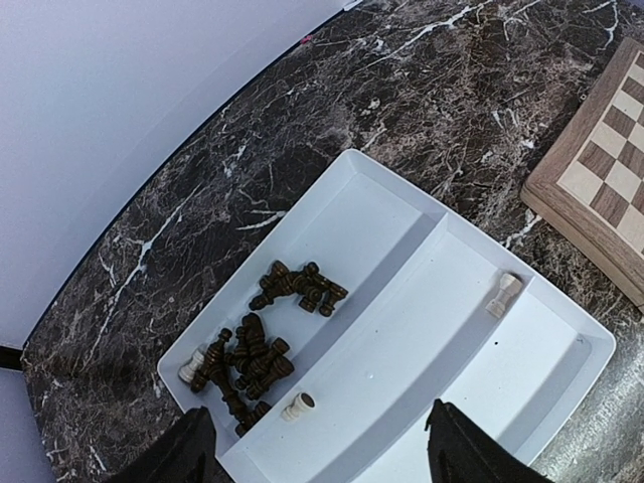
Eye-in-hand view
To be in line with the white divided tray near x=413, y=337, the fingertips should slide 73 millimeters to the right.
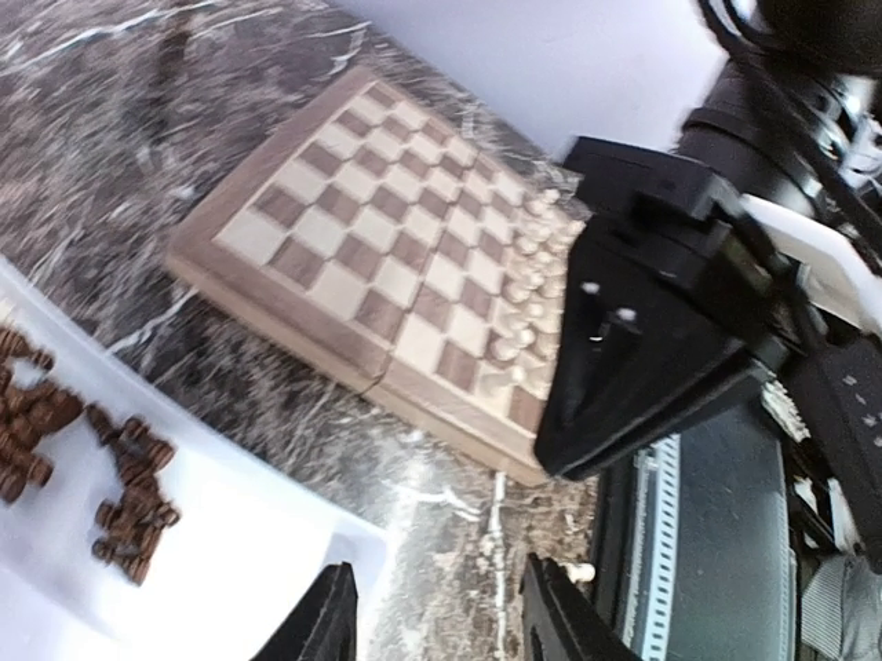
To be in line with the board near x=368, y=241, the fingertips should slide 44 millimeters to the left.
